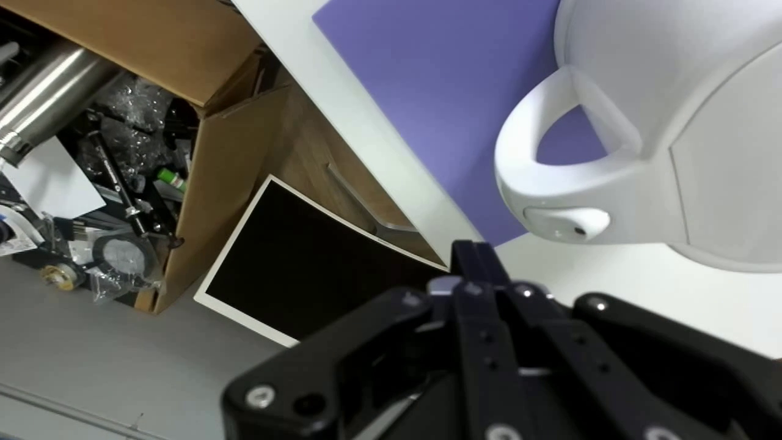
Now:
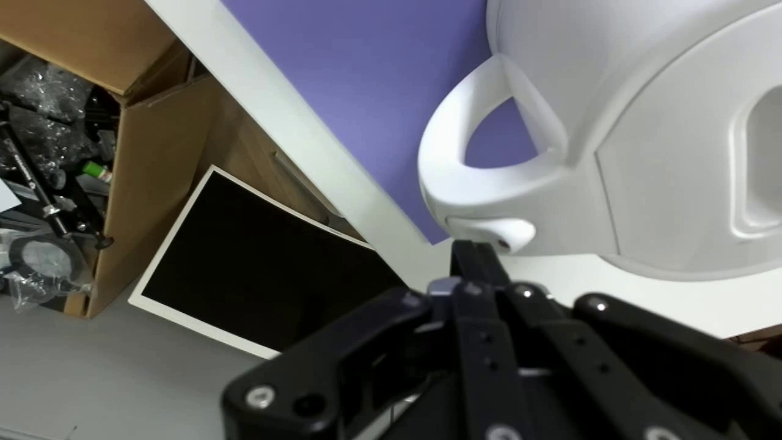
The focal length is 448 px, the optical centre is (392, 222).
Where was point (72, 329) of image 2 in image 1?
[140, 322]
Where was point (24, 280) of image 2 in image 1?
[103, 275]
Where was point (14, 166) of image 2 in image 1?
[101, 171]
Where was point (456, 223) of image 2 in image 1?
[534, 213]
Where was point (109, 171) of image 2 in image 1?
[180, 177]
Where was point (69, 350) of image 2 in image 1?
[138, 342]
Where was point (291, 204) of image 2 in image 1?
[341, 214]
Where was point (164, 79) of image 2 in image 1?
[236, 93]
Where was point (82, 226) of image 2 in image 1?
[157, 227]
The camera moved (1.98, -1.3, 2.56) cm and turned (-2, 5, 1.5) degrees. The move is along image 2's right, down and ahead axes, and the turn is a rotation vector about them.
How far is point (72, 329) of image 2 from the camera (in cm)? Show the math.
In image 1: (140, 322)
Lens distortion: small
Without the rotation = (140, 322) rotated by (2, -5, -1.5) degrees = (91, 318)
Parallax in x = 91 - 72 = 19 px
Pixels from centre = 91 - 392 = -301 px
Depth = (focal length * move right - pixels from centre * move ahead) / parallax = (448 * 1.98 - (-301) * 2.56) / 19 = (887.04 - (-770.56)) / 19 = 1657.6 / 19 = 87.2 cm
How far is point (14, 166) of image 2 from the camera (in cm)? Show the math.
In image 1: (101, 171)
Lens distortion: small
Without the rotation = (101, 171) rotated by (2, -5, -1.5) degrees = (39, 160)
Parallax in x = 39 - 14 = 25 px
Pixels from centre = 39 - 392 = -353 px
Depth = (focal length * move right - pixels from centre * move ahead) / parallax = (448 * 1.98 - (-353) * 2.56) / 25 = (887.04 - (-903.68)) / 25 = 1790.72 / 25 = 71.6 cm
